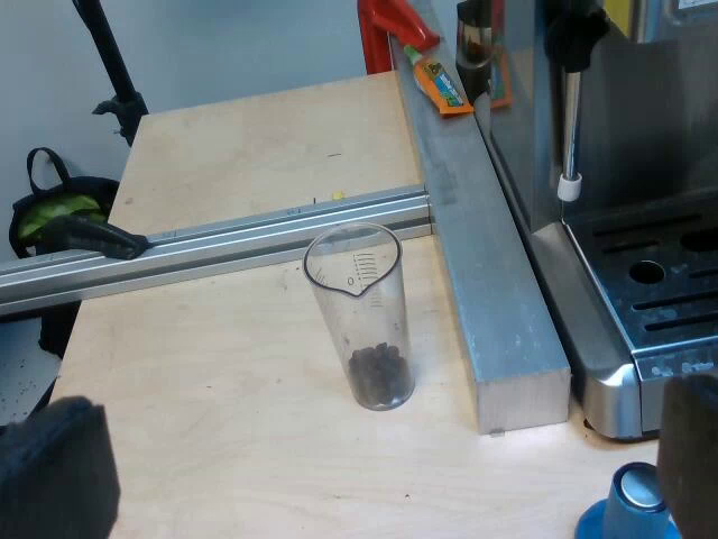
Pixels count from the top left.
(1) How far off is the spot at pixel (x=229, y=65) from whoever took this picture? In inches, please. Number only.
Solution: 49.3
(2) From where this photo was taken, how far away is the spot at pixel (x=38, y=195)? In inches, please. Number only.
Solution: 53.5
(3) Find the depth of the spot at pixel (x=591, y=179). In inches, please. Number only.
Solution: 16.3
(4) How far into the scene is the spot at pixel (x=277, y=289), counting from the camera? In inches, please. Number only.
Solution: 20.1
